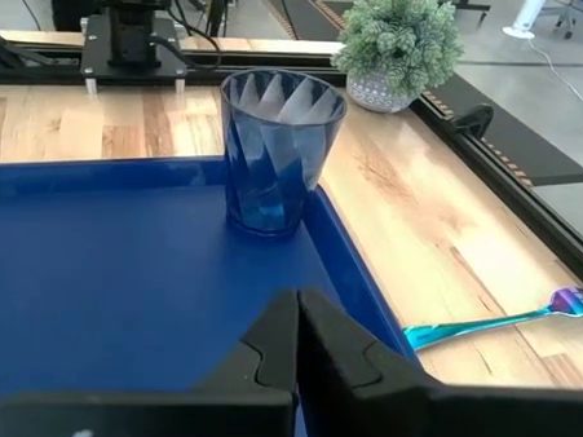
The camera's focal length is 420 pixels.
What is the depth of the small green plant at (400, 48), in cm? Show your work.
True size ≈ 13.6 cm
Edge pixels: (343, 48), (463, 48)
Apparent size = 463 − 343 = 120 px
Depth = focal length × true size ÷ apparent size = 420 × 13.6 ÷ 120 = 47.6 cm
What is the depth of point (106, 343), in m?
0.264
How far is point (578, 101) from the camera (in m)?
2.939
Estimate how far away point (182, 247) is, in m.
0.331
